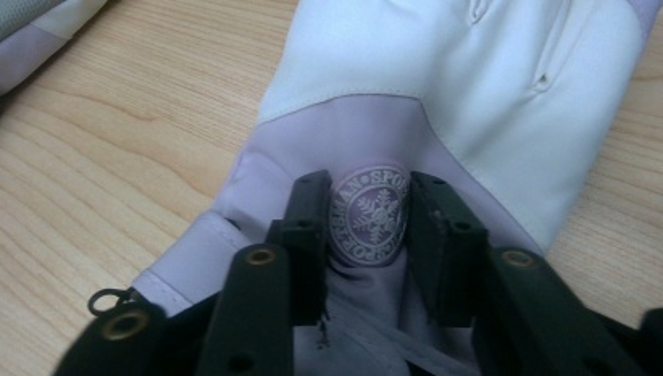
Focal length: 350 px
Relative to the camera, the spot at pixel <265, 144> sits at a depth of 107 mm.
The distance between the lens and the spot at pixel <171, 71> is 163 mm.
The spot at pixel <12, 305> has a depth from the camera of 131 mm.
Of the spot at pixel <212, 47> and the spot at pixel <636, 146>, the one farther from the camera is the spot at pixel <212, 47>.
